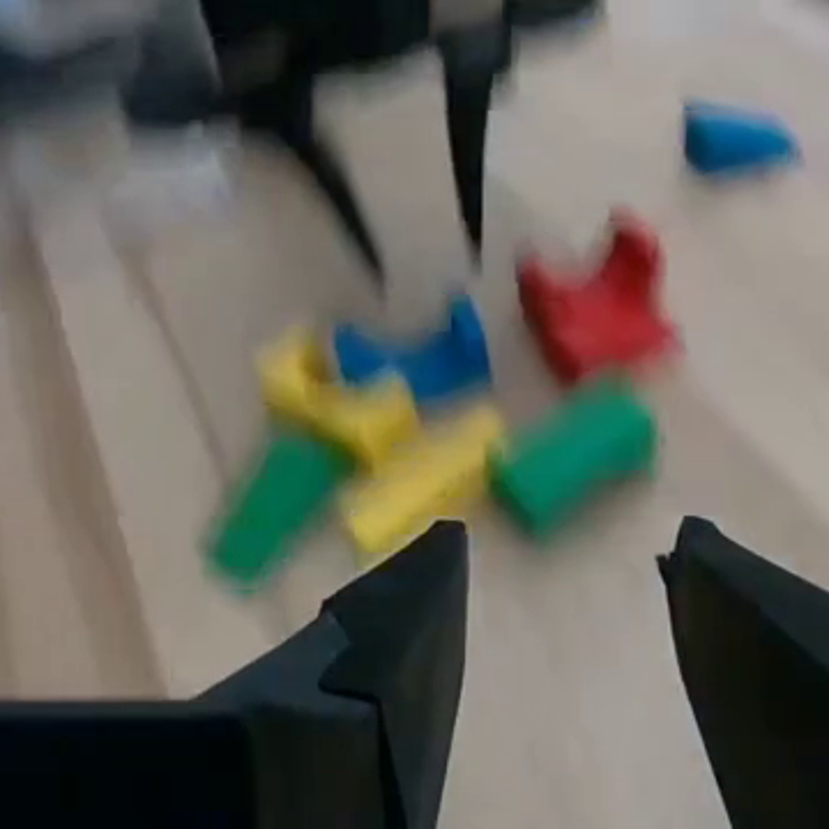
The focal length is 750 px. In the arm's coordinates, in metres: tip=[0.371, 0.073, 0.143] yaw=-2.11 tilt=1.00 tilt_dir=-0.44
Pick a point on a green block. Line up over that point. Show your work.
Green block: pixel (590, 445)
Going straight down, the gripper lands at: (612, 768)
Gap right in the image ≈ 0.000 m
Gap up in the image ≈ 0.103 m
Image right, in the arm's axes = (cos(yaw), sin(yaw)) = (cos(-2.11), sin(-2.11)) = (-0.513, -0.858)
Image up, in the arm's axes = (-sin(yaw), cos(yaw)) = (0.858, -0.513)
Move = gap right × image right + gap up × image up = 0.000 × (-0.513, -0.858) + 0.103 × (0.858, -0.513) = (0.088, -0.053) m
Goal = tip + move = (0.371, 0.073) + (0.088, -0.053) = (0.459, 0.020) m
Length of the move = √(0.088² + (-0.053)²) = 0.103 m
Lined up before moving (within 0.02 m)? 0.103 ≥ 0.02, so no
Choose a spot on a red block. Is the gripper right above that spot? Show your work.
Red block: pixel (602, 330)
Going straight down, the gripper lands at: (612, 768)
Gap right in the image ≈ 0.008 m
Gap up in the image ≈ 0.169 m
Image right, in the arm's axes = (cos(yaw), sin(yaw)) = (cos(-2.11), sin(-2.11)) = (-0.513, -0.858)
Image up, in the arm's axes = (-sin(yaw), cos(yaw)) = (0.858, -0.513)
Move = gap right × image right + gap up × image up = 0.008 × (-0.513, -0.858) + 0.169 × (0.858, -0.513) = (0.141, -0.094) m
Goal = tip + move = (0.371, 0.073) + (0.141, -0.094) = (0.512, -0.021) m
Length of the move = √(0.141² + (-0.094)²) = 0.169 m
Lined up (within 0.02 m)? 0.169 ≥ 0.02, so no
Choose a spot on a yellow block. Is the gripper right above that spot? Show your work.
Yellow block: pixel (427, 482)
Going straight down, the gripper lands at: (612, 768)
Gap right in the image ≈ -0.062 m
Gap up in the image ≈ 0.098 m
Image right, in the arm's axes = (cos(yaw), sin(yaw)) = (cos(-2.11), sin(-2.11)) = (-0.513, -0.858)
Image up, in the arm's axes = (-sin(yaw), cos(yaw)) = (0.858, -0.513)
Move = gap right × image right + gap up × image up = -0.062 × (-0.513, -0.858) + 0.098 × (0.858, -0.513) = (0.116, 0.003) m
Goal = tip + move = (0.371, 0.073) + (0.116, 0.003) = (0.487, 0.076) m
Length of the move = √(0.116² + 0.003²) = 0.116 m
Lined up (within 0.02 m)? 0.116 ≥ 0.02, so no
